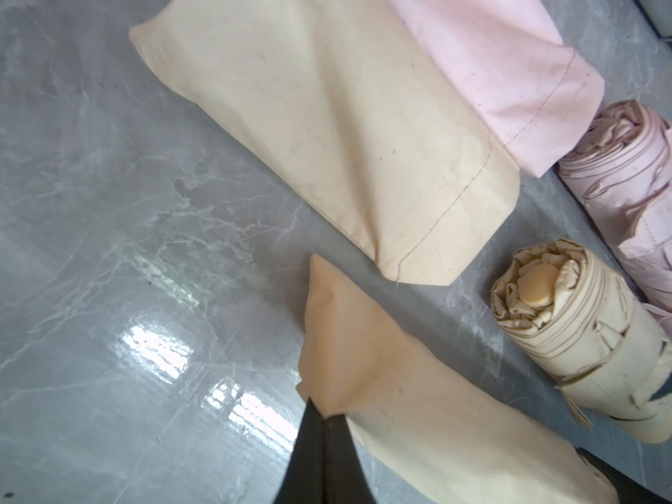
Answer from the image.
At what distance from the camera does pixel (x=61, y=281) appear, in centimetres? 11.5 centimetres.
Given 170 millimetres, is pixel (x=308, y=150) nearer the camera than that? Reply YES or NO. YES.
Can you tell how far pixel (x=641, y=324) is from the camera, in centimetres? 15.2 centimetres.
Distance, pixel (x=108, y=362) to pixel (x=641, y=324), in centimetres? 25.9 centimetres.
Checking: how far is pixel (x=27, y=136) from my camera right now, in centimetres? 10.9 centimetres.
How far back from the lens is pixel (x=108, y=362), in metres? 0.122 metres.
